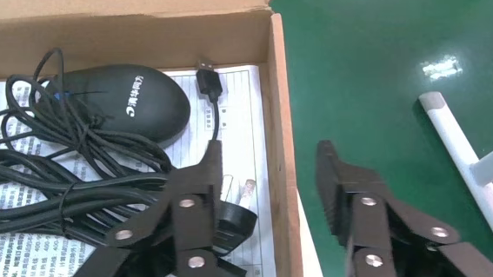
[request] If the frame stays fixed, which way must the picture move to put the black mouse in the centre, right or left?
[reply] Right
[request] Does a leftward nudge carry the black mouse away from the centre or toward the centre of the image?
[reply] Away from the centre
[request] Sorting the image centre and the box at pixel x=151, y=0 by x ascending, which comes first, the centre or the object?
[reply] The object
